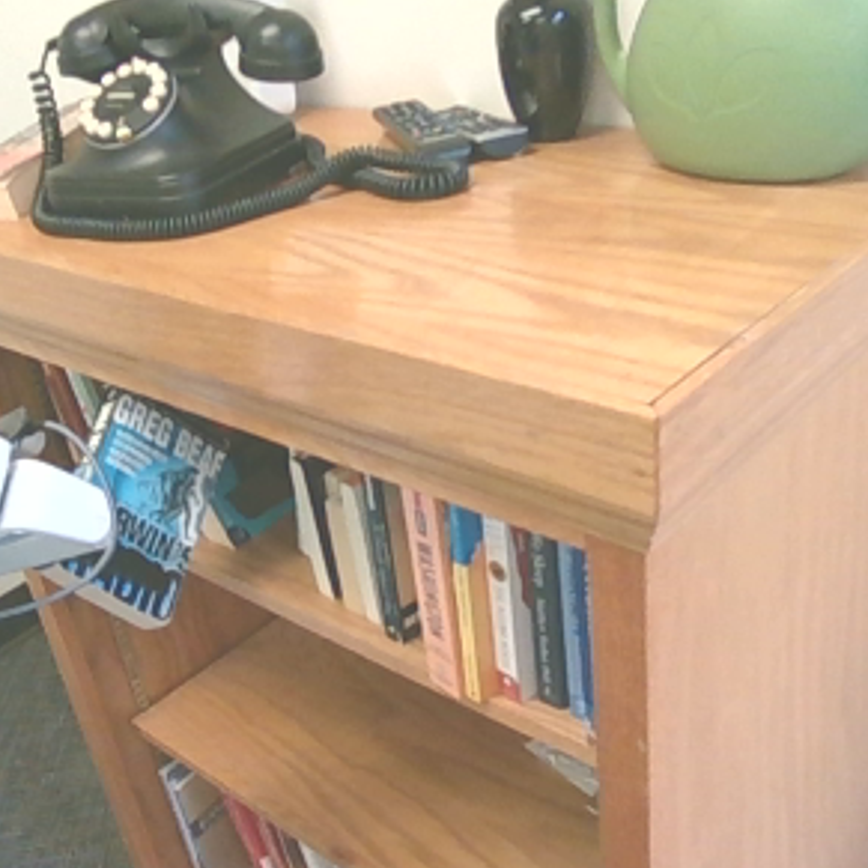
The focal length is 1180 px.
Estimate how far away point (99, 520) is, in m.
0.80
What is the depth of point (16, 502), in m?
0.77
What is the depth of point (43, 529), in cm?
77.4
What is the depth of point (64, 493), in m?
0.79
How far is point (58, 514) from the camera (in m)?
0.78
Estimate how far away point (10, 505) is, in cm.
77.1
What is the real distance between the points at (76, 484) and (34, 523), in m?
0.04
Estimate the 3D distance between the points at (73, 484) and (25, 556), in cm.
9.3
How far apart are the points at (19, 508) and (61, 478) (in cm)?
3.5
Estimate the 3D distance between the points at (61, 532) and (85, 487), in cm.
3.6
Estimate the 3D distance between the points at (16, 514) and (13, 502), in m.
0.009
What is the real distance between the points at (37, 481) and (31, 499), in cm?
1.3
